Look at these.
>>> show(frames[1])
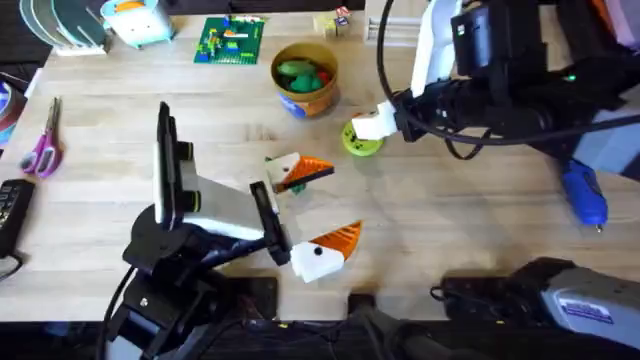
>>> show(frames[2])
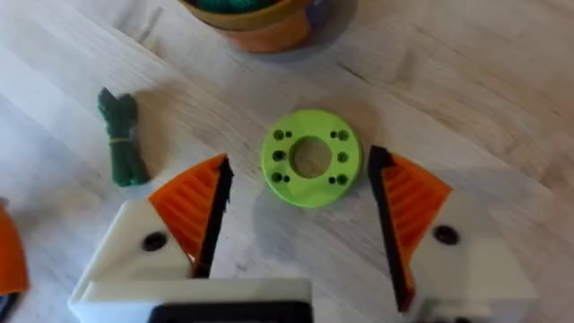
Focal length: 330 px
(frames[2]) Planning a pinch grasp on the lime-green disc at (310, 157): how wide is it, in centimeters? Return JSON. {"answer_cm": 9.0}
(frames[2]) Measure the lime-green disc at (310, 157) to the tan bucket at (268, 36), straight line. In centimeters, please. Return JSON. {"answer_cm": 11.7}
